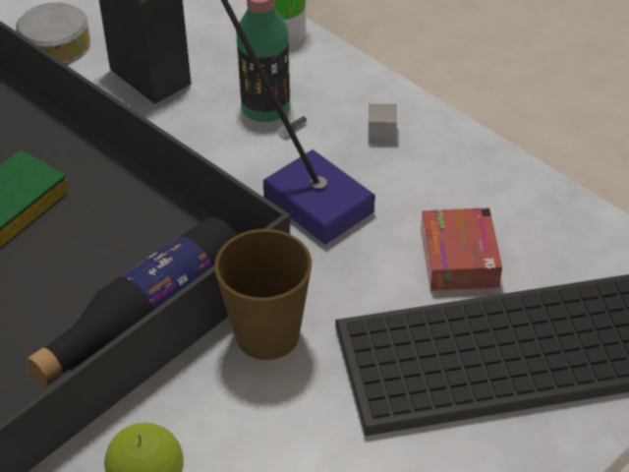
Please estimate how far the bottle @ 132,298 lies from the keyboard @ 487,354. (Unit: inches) 13.0 inches
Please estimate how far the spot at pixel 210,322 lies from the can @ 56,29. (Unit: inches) 18.8 inches
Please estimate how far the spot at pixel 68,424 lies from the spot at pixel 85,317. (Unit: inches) 3.9 inches
